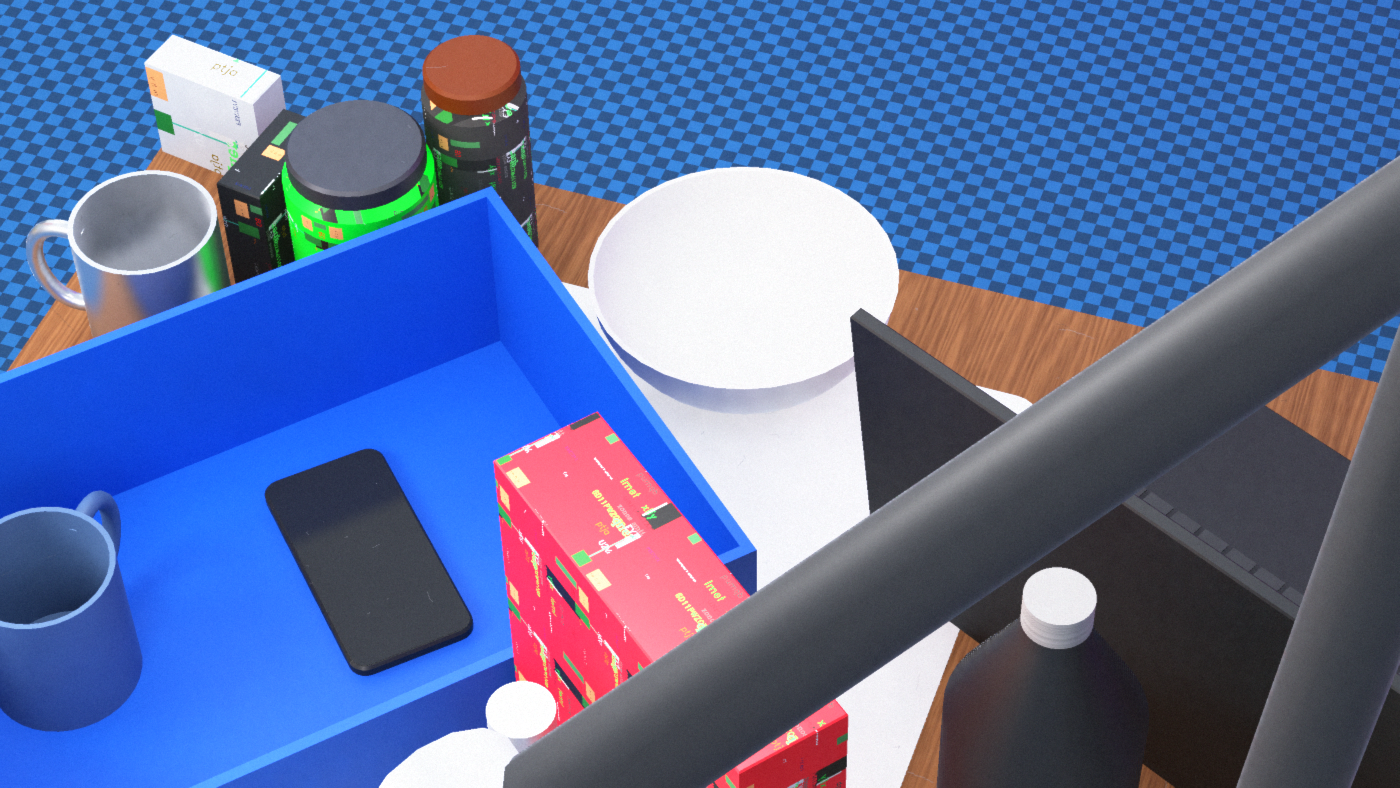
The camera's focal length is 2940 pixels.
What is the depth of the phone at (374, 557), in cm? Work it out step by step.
True size ≈ 7.1 cm
Opposite edges: (310, 590), (425, 532)
Size in pixels = sqrt((425 - 310)^2 + (590 - 532)^2) = 129 px
Distance = focal length * true size / size in pixels = 2940 * 7.1 / 129 = 161.8 cm
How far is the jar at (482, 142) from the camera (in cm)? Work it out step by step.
True size ≈ 5.8 cm
Opposite edges: (429, 147), (529, 139)
Size in pixels = sqrt((529 - 429)^2 + (147 - 139)^2) = 100 px
Distance = focal length * true size / size in pixels = 2940 * 5.8 / 100 = 170.5 cm
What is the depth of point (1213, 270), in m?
2.607
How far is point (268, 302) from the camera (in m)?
1.605
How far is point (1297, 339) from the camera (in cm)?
89.9
